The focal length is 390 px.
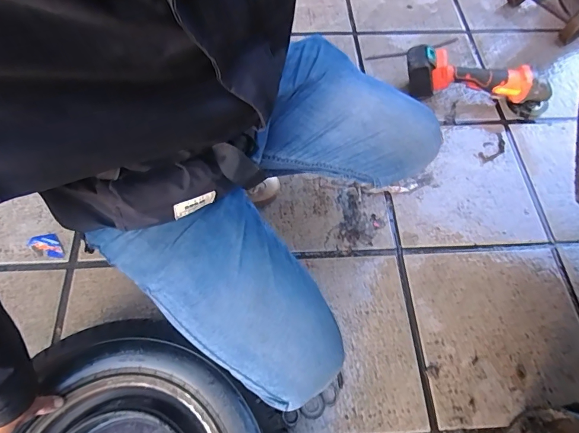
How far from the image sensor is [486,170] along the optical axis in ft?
2.95

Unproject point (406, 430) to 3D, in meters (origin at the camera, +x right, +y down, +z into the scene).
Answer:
(0.195, 0.360, 0.658)

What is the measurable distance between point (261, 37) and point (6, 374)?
461mm

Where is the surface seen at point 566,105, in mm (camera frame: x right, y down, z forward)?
(712, -285, 1004)

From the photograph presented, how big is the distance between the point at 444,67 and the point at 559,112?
1.133 ft

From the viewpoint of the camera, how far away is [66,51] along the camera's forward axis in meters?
0.20

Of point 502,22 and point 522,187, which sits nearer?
point 522,187

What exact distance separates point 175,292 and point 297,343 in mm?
157

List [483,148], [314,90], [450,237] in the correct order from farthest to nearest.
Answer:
[483,148], [450,237], [314,90]

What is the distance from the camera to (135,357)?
1.937 feet

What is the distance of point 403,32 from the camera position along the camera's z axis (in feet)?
3.63

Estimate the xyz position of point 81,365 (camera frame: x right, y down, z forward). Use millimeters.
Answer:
(-316, 227, 580)

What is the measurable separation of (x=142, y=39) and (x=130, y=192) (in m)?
0.21

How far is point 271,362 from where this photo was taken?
457 millimetres

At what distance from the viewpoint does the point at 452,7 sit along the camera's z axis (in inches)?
45.69

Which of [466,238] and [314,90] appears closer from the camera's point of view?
[314,90]

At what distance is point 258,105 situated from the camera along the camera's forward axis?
1.168 feet

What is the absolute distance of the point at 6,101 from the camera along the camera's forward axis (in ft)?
0.67

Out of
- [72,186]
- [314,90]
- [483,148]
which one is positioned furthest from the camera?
[483,148]

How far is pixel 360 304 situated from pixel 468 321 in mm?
208

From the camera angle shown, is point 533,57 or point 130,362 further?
point 533,57

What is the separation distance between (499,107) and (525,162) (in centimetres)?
17.2

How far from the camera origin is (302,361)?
45.8 centimetres
